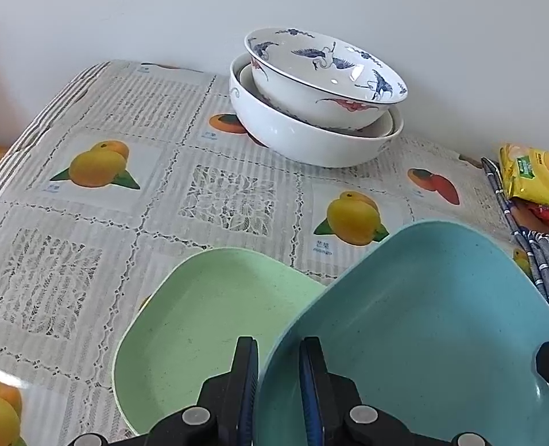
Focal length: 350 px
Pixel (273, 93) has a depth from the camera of 320 mm.
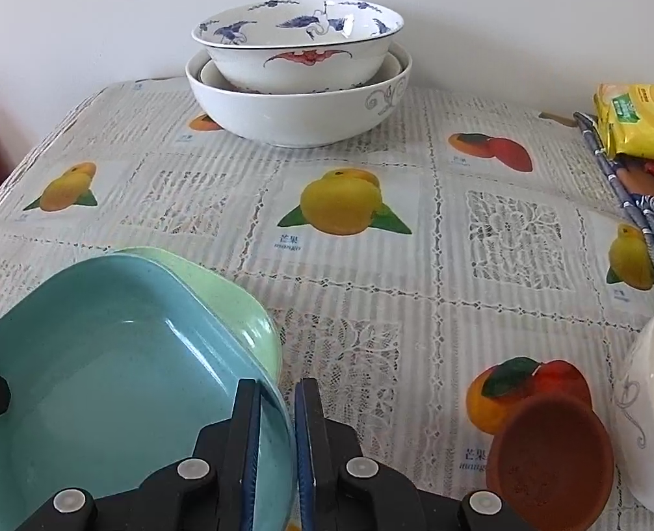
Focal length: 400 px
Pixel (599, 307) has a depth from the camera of 229 mm.
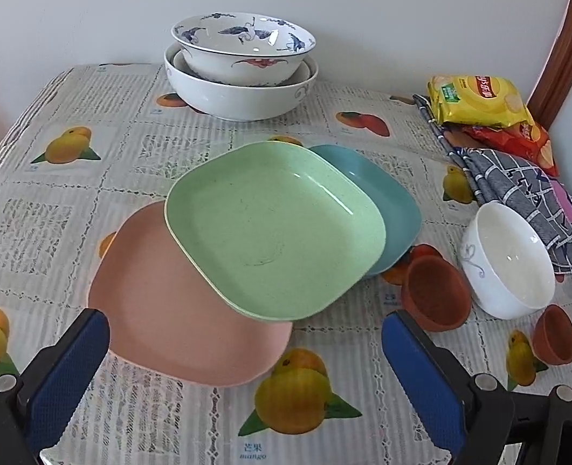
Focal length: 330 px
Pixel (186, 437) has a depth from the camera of 177 mm.
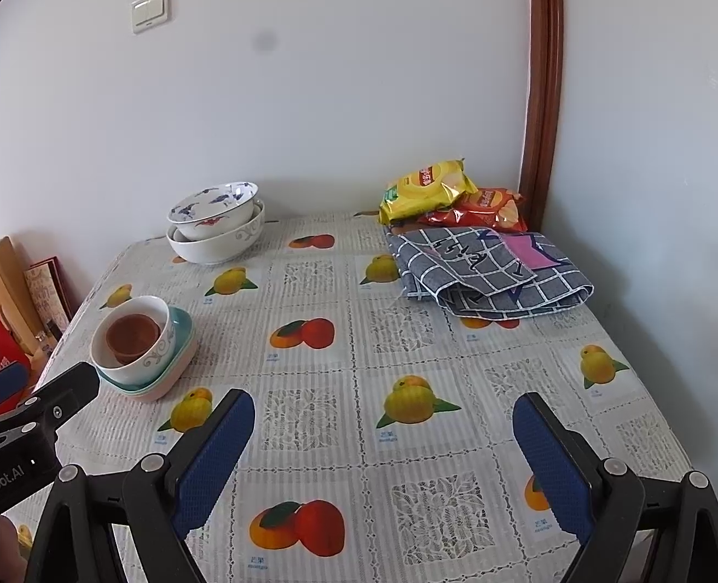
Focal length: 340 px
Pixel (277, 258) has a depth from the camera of 559 mm.
